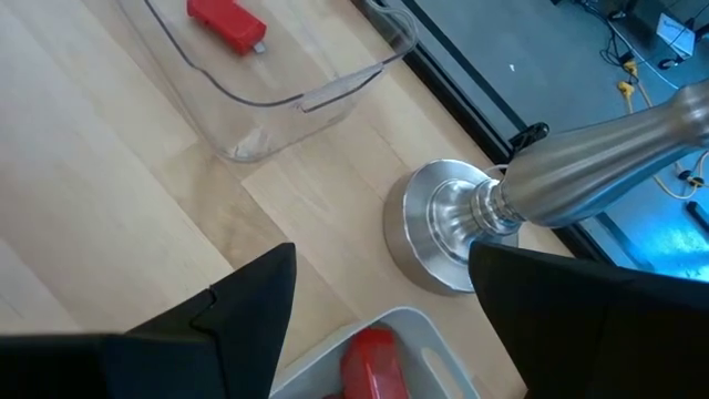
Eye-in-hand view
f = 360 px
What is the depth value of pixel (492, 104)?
About 175.8cm
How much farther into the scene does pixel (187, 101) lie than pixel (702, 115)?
About 14.1cm
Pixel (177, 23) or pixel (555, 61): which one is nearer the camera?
Pixel (177, 23)
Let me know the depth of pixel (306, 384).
About 26.4cm
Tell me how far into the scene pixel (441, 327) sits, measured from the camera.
About 32.4cm
